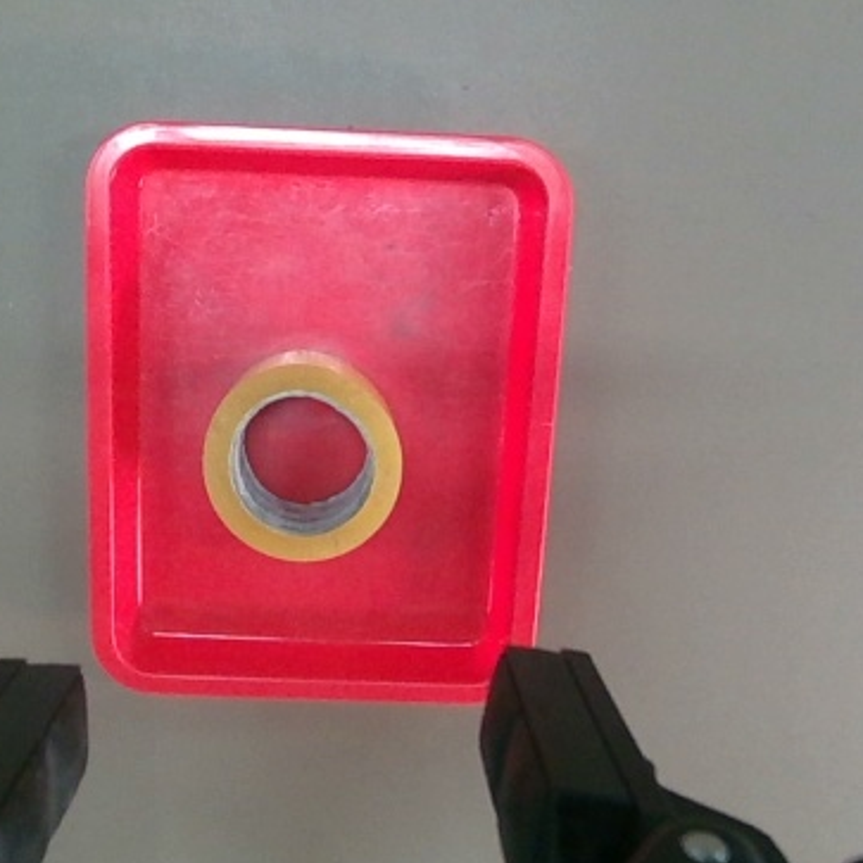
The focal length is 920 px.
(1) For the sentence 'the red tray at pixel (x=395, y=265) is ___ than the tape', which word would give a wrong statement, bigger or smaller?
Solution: smaller
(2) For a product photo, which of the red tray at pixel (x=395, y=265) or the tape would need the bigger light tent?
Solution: the red tray
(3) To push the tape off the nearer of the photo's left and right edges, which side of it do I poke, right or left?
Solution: right
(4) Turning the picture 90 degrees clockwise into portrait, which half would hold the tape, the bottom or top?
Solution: top
